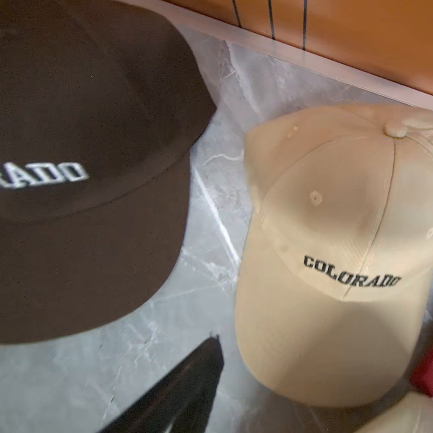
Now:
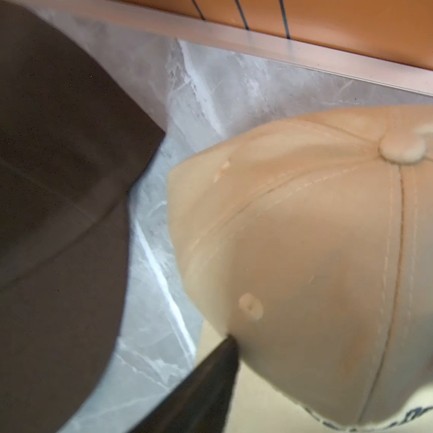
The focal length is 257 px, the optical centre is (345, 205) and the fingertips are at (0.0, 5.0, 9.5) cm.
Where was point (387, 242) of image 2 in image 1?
[386, 173]
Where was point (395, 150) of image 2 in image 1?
[392, 130]
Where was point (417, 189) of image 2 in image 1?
[402, 151]
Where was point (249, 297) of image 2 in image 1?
[315, 192]
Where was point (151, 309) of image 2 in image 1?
[206, 228]
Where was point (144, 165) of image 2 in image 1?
[203, 129]
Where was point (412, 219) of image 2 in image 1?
[398, 164]
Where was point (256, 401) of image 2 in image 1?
[281, 282]
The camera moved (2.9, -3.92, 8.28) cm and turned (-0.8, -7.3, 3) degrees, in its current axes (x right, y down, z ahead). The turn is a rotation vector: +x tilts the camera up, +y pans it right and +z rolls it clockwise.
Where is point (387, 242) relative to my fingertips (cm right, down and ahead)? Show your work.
In image 1: (386, 173)
Lens distortion: small
Without the rotation = (386, 173) rotated by (0.8, 7.3, -3) degrees = (419, 165)
Parallax in y = 165 - 242 = -77 px
Pixels from centre = 165 - 205 = -40 px
Depth = (focal length · move down - pixels from centre · move ahead) / parallax = (257 · (-3.92) - (-40) · 8.28) / (-77) = (-1007.44 - (-331.2)) / (-77) = -676.24 / (-77) = 8.8 cm
Right of the camera = (x - centre x) · depth / focal length = (387 - 345) · 8.8 / 257 = 1.4 cm
Down from the camera = (y - centre y) · depth / focal length = (242 - 205) · 8.8 / 257 = 1.3 cm
From the fingertips = (right, down, depth) - fingertips = (1.4, 1.3, 8.8) - (0.0, 5.0, 9.5) = (1.4, -3.7, -0.7) cm
Between the fingers? no
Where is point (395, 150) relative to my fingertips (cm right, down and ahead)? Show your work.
In image 1: (392, 130)
Lens distortion: small, but non-square pixels can throw off triangulation
Depth ≈ 9.2 cm
Right of the camera = (x - centre x) · depth / focal length = (395 - 345) · 9.2 / 257 = 1.8 cm
Down from the camera = (y - centre y) · depth / focal length = (150 - 205) · 9.2 / 257 = -2.0 cm
From the fingertips = (right, down, depth) - fingertips = (1.8, -2.0, 9.2) - (0.0, 5.0, 9.5) = (1.8, -7.0, -0.3) cm
Between the fingers? no
